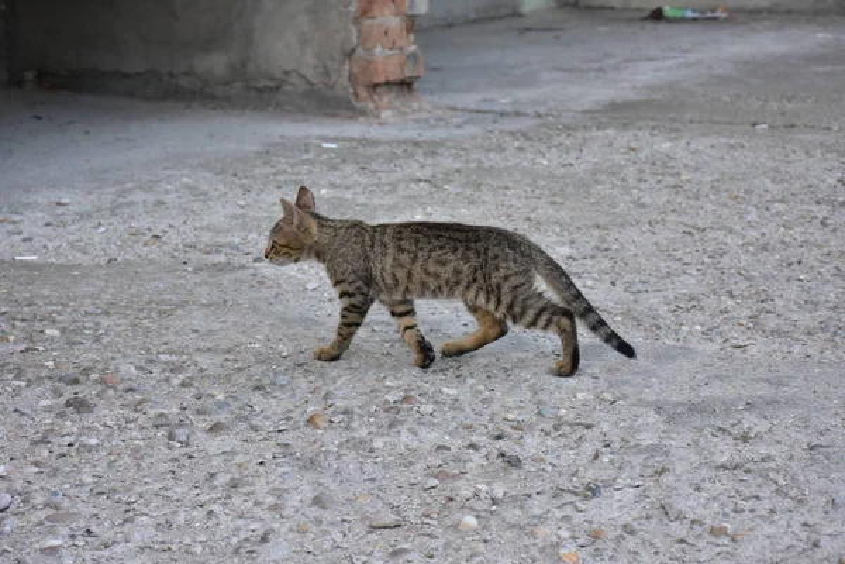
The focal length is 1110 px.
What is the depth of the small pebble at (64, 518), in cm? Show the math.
Edges: (45, 517), (80, 517)
Real span ~ 10.1 cm
Span in pixels = 80 - 45 = 35 px
Depth = focal length * real span / span in pixels = 1110 * 10.1 / 35 = 320.3 cm
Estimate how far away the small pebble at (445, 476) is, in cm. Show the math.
Edges: (434, 476), (459, 473)
Real span ~ 8.1 cm
Span in pixels = sqrt((459 - 434)**2 + (476 - 473)**2) = 25 px
Depth = focal length * real span / span in pixels = 1110 * 8.1 / 25 = 359.6 cm
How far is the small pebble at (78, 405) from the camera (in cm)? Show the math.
Edges: (67, 399), (92, 410)
Real span ~ 9.8 cm
Span in pixels = sqrt((92 - 67)**2 + (410 - 399)**2) = 27 px
Depth = focal length * real span / span in pixels = 1110 * 9.8 / 27 = 402.9 cm
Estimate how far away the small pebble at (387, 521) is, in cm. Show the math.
Edges: (368, 523), (401, 520)
Real span ~ 9.7 cm
Span in pixels = sqrt((401 - 368)**2 + (523 - 520)**2) = 33 px
Depth = focal length * real span / span in pixels = 1110 * 9.7 / 33 = 326.3 cm
